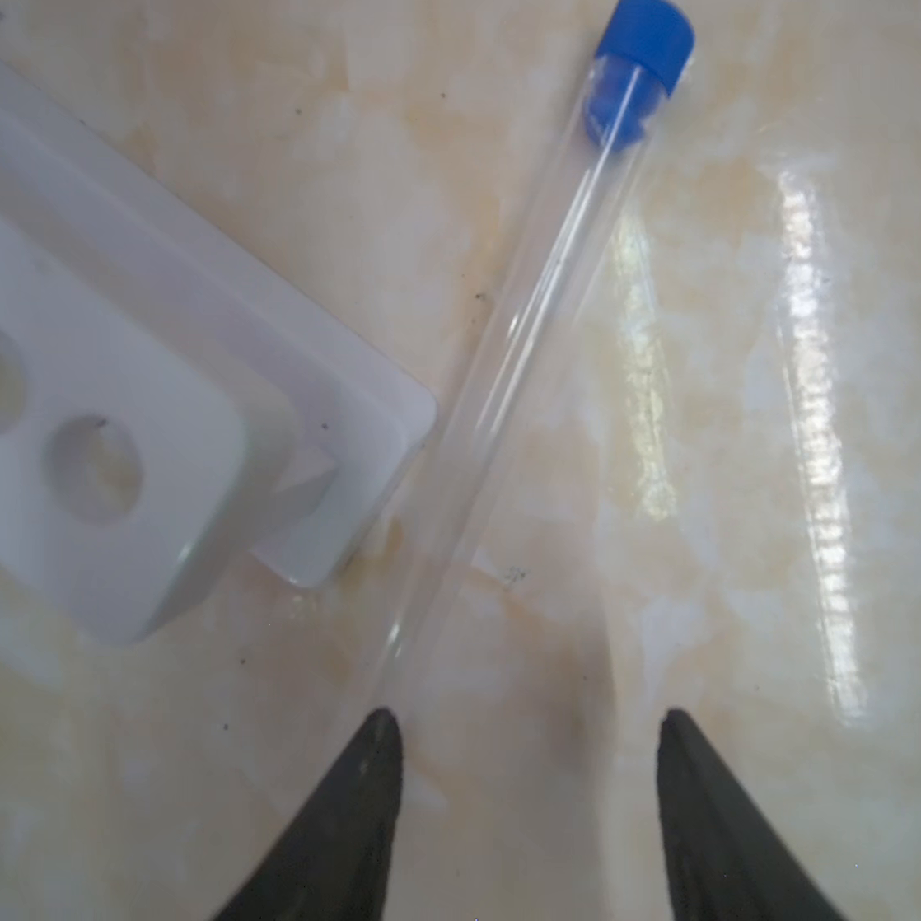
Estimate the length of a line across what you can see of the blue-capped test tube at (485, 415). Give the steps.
Real size ~ 14.9 cm
Edges: (353, 723), (665, 0)
Apparent size = sqrt((665 - 353)**2 + (723 - 0)**2) = 787 px
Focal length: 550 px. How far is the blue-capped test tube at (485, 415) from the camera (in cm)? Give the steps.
Depth = focal length * real size / apparent size = 550 * 14.9 / 787 = 10.4 cm
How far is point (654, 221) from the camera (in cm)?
10.9
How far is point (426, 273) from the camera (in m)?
0.11
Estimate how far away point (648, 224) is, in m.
0.11
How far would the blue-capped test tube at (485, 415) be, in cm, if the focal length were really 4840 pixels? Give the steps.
Depth = focal length * real size / apparent size = 4840 * 14.9 / 787 = 91.6 cm
